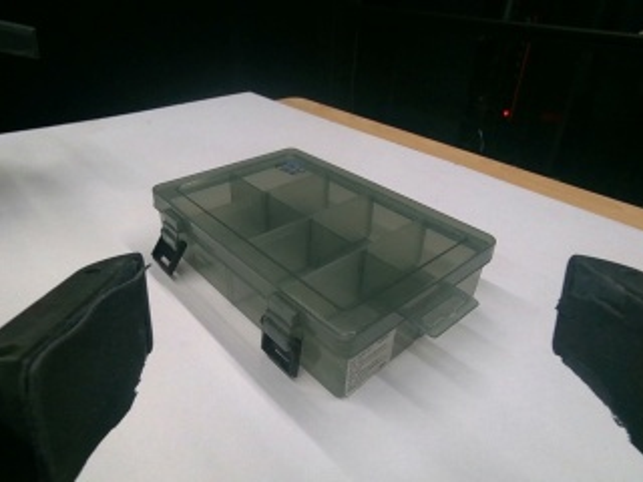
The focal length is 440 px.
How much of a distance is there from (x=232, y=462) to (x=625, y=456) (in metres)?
0.178

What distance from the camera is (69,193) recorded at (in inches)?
15.54

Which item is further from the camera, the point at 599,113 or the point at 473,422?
the point at 599,113

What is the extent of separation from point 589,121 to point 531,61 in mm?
340

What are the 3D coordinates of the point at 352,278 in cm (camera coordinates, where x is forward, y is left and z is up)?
(23.2, -1.6, -2.0)

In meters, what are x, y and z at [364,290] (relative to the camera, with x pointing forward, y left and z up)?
(0.221, -0.022, -0.025)

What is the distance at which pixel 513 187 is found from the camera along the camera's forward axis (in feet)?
1.454

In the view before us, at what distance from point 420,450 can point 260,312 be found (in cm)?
10.9

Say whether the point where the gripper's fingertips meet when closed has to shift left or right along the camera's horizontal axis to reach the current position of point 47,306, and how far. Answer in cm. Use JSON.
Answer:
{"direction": "left", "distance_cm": 4.9}

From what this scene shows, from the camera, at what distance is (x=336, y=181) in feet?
1.157

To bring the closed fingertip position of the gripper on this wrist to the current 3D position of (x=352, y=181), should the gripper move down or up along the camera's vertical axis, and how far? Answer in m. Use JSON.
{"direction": "up", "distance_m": 0.052}

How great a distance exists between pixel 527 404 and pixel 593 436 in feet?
0.099

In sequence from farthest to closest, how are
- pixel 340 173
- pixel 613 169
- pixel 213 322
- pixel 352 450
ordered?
pixel 613 169 → pixel 340 173 → pixel 213 322 → pixel 352 450

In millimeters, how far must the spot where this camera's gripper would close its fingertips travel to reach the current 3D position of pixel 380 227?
225

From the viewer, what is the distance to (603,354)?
7.1 cm

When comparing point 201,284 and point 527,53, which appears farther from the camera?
point 527,53

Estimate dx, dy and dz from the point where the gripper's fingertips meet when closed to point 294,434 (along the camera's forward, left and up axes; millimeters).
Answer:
(88, 19, -83)

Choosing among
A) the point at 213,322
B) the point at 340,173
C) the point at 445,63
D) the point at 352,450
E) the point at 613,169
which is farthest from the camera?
the point at 613,169

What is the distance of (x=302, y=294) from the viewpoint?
216mm

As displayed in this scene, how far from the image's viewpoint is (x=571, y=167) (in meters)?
1.826

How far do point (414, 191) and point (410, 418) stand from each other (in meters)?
0.260

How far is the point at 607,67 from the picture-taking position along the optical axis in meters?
1.640

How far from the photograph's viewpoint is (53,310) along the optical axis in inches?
2.57

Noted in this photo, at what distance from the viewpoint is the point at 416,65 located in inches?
64.36

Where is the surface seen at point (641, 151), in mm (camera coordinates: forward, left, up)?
(1674, -1219, 340)

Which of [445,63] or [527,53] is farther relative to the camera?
[527,53]

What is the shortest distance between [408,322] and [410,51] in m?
1.618
